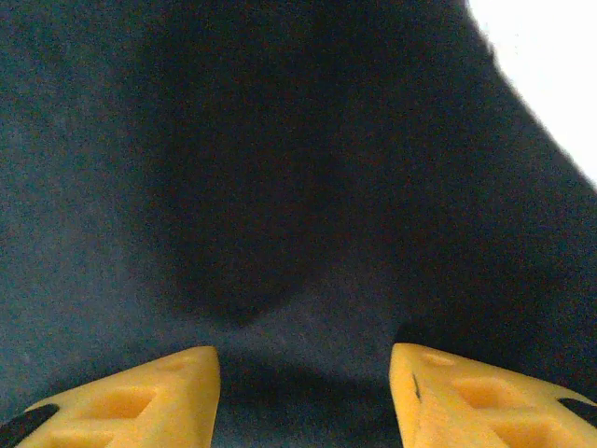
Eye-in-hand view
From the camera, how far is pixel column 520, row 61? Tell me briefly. Looks like 7.1 cm.
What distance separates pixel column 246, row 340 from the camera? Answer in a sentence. The camera is 10.5 cm from pixel column 246, row 340.
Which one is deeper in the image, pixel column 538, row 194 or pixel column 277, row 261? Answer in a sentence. My answer is pixel column 277, row 261.
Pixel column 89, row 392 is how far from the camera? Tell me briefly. Close to 6.7 cm.
